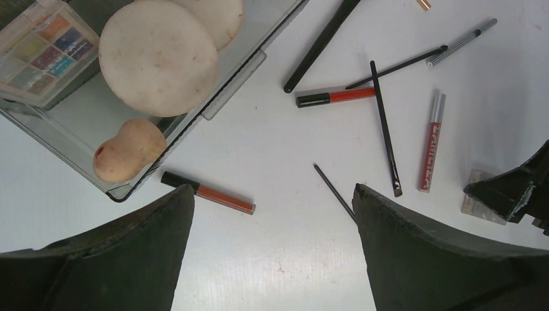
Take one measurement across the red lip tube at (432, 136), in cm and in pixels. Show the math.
Real size ~ 13.3 cm
Endpoints: (424, 192), (440, 93)
Apparent size = sqrt((440 - 424)**2 + (192 - 93)**2) = 100 px
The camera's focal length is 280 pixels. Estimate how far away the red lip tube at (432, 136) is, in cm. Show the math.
Depth = focal length * real size / apparent size = 280 * 13.3 / 100 = 37.2 cm
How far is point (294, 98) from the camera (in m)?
0.328
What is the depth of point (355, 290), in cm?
35.2
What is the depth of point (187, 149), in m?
0.300
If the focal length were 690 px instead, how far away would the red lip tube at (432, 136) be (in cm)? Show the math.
Depth = focal length * real size / apparent size = 690 * 13.3 / 100 = 91.8 cm
